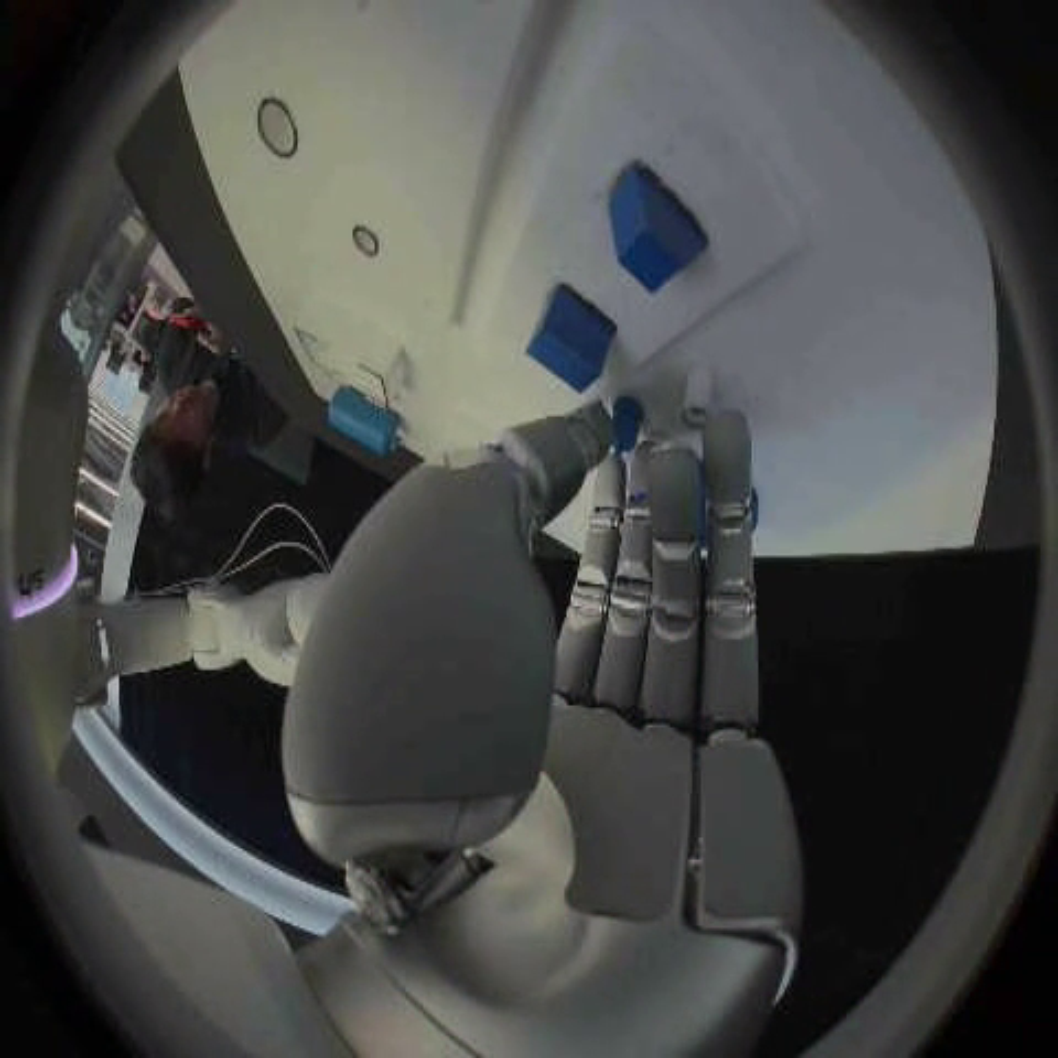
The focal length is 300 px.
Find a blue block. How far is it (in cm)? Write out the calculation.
Location: (571, 340)
Edge pixels: (548, 369), (595, 308)
Size in pixels = sqrt((595 - 548)^2 + (369 - 308)^2) = 77 px
True size: about 2.1 cm
Depth = focal length * true size / size in pixels = 300 * 2.1 / 77 = 8.2 cm
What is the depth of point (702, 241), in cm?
5.0
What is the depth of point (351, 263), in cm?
9.5
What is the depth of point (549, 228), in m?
0.066
